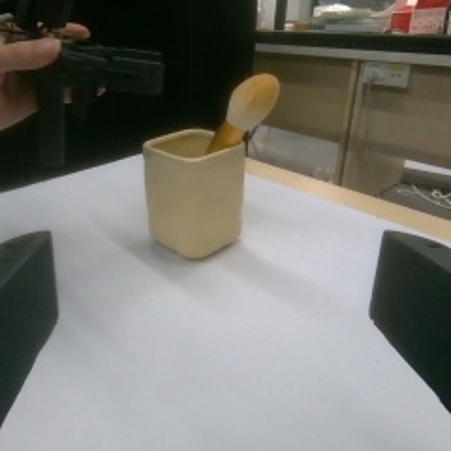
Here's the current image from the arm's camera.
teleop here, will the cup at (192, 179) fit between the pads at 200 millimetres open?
yes
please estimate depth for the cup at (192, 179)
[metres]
0.368 metres
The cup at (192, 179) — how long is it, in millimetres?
140 millimetres
